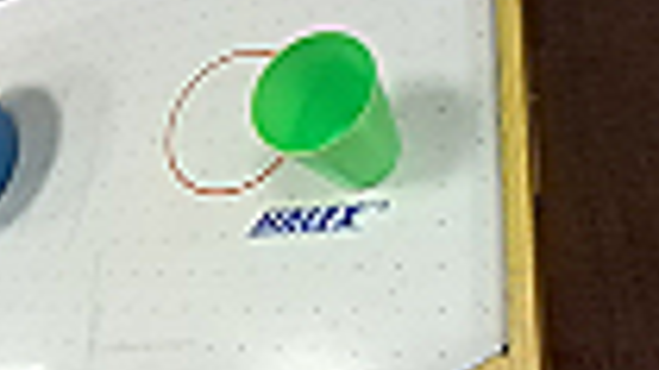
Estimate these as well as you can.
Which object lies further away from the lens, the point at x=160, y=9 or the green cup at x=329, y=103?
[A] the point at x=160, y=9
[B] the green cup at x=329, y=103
A
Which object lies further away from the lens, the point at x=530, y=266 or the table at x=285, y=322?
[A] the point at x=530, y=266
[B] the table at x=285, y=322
B
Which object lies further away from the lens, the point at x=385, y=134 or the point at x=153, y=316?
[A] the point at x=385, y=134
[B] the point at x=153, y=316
B
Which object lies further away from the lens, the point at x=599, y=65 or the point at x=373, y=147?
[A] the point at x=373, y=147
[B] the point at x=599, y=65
B
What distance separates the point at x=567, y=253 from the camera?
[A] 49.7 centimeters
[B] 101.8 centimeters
B
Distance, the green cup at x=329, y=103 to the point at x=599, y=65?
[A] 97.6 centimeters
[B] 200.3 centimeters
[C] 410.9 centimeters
A
